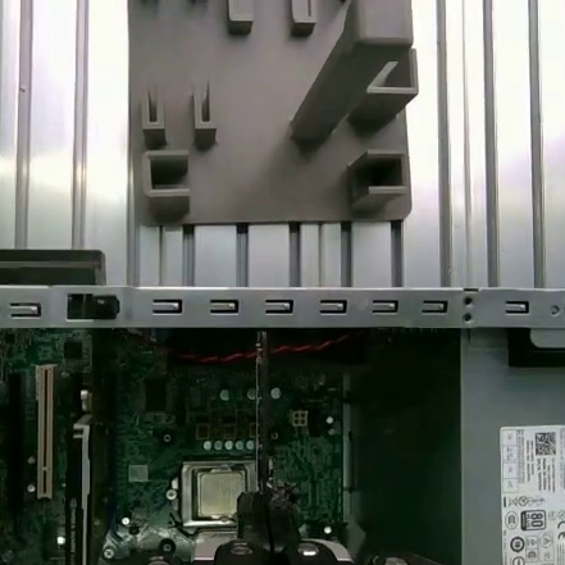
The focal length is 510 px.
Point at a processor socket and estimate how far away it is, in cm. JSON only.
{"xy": [213, 483], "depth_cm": 34.8}
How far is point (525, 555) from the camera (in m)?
0.23
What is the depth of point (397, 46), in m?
0.24
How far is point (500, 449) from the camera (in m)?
0.23
